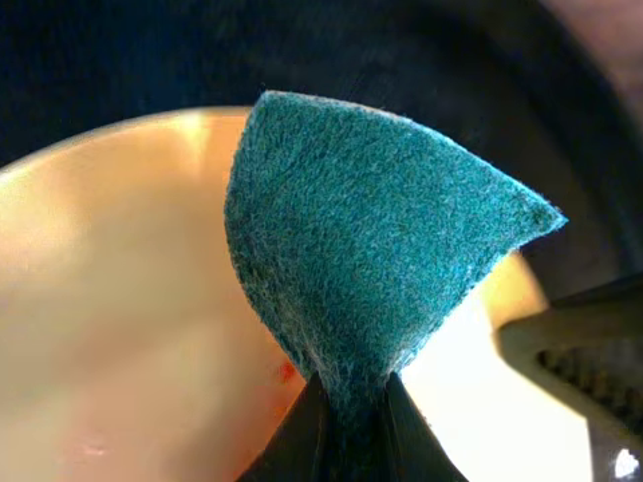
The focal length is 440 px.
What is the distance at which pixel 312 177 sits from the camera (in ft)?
0.290

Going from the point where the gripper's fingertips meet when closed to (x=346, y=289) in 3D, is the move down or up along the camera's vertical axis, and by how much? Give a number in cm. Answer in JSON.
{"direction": "up", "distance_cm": 2.5}

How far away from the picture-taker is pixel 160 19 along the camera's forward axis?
0.418 ft

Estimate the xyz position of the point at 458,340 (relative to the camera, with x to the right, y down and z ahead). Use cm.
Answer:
(4.5, 3.2, 13.8)

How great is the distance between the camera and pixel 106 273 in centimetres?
11.0

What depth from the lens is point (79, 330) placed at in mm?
105

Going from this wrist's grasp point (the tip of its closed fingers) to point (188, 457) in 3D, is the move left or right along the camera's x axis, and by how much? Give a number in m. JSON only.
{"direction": "left", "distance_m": 0.039}

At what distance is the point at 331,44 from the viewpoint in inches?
5.82

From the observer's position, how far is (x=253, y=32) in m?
0.138

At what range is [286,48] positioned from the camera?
0.463ft

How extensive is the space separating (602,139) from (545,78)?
0.126 ft

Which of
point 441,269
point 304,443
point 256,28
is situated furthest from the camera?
point 256,28

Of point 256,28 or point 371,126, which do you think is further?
point 256,28

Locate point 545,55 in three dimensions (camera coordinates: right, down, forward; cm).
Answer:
(9.5, -7.9, 17.7)

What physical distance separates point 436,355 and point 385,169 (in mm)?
73

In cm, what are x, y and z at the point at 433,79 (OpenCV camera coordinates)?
(4.3, -6.1, 16.2)

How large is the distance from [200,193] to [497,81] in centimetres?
12.9

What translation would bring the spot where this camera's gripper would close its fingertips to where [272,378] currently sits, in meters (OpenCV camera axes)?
(-0.019, 0.002, 0.022)

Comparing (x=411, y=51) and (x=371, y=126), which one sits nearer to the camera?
(x=371, y=126)

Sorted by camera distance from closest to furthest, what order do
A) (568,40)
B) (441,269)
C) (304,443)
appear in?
(304,443)
(441,269)
(568,40)

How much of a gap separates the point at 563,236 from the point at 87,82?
0.175 m

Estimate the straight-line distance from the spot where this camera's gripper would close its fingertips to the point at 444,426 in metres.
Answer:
0.054

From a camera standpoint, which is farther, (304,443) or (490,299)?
(490,299)

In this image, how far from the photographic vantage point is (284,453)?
0.061 meters

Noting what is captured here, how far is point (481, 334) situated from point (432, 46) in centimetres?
10.9

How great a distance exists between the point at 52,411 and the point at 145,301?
1.18 inches

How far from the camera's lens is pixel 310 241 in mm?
87
